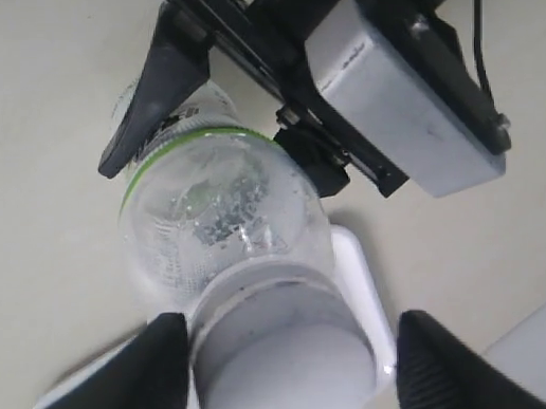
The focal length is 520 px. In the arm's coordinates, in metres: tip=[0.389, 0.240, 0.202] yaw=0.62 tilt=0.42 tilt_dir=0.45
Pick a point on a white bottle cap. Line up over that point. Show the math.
White bottle cap: at (279, 391)
Spot straight below the gripper: (296, 350)
Gap right in the image ≈ -0.008 m
Gap up in the image ≈ -0.002 m
Image right, in the arm's axes = (cos(yaw), sin(yaw)) = (cos(0.62), sin(0.62)) = (0.814, 0.581)
Image up, in the arm's axes = (-sin(yaw), cos(yaw)) = (-0.581, 0.814)
Move = gap right × image right + gap up × image up = -0.008 × (0.814, 0.581) + (-0.002) × (-0.581, 0.814) = (-0.005, -0.006) m
Goal = tip + move = (0.389, 0.240) + (-0.005, -0.006) = (0.384, 0.234) m
Length of the move = √((-0.005)² + (-0.006)²) = 0.008 m
Lined up before moving (within 0.02 m)? 0.008 < 0.02, so yes
